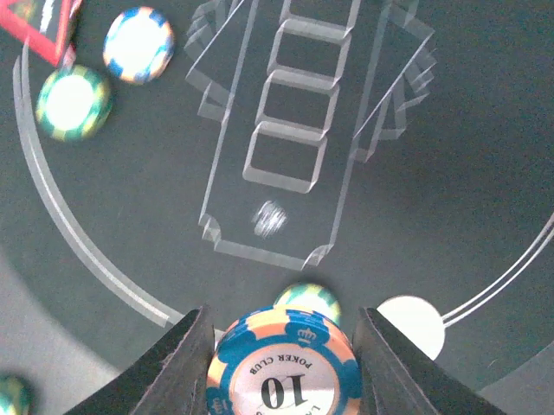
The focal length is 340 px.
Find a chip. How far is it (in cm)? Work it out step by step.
Pixel: (139, 43)
Opposite edges: (109, 30), (168, 59)
Apparent span = √((168 - 109)² + (59 - 30)²) = 66 px
Physical span ≈ 4.2 cm
Depth = focal length · physical span / apparent span = 340 · 4.2 / 66 = 21.6 cm
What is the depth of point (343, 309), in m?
0.218
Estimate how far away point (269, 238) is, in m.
0.220
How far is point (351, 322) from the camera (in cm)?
21.8
